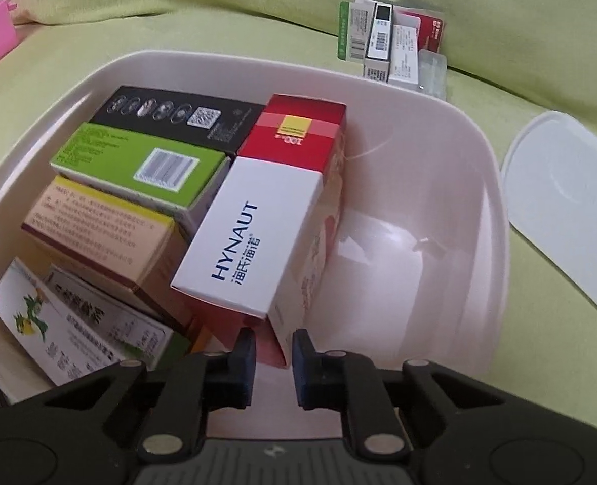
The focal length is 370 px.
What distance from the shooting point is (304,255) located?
0.607ft

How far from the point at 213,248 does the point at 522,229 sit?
25.5 centimetres

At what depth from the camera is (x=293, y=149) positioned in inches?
7.39

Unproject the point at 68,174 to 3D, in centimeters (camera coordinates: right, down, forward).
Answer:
(-14.3, -4.3, 20.3)

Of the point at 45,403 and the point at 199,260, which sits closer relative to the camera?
the point at 45,403

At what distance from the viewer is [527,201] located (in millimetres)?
296

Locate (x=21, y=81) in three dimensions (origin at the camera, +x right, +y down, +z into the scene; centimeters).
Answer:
(-48.1, -28.8, 48.9)

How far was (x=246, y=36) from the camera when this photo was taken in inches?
18.72

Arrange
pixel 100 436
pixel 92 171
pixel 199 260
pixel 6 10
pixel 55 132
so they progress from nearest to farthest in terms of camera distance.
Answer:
pixel 100 436 → pixel 199 260 → pixel 92 171 → pixel 55 132 → pixel 6 10

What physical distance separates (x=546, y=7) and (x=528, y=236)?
25.0 centimetres

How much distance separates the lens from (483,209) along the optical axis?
6.60 inches

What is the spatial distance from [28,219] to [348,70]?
367 millimetres

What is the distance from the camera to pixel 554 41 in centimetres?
30.1

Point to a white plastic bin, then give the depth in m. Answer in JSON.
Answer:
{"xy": [492, 164], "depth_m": 0.169}

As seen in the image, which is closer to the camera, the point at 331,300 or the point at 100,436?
the point at 100,436

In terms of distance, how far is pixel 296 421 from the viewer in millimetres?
214

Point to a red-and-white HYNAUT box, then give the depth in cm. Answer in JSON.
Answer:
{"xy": [251, 235], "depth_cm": 16.3}

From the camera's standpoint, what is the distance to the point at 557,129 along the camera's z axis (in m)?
0.351
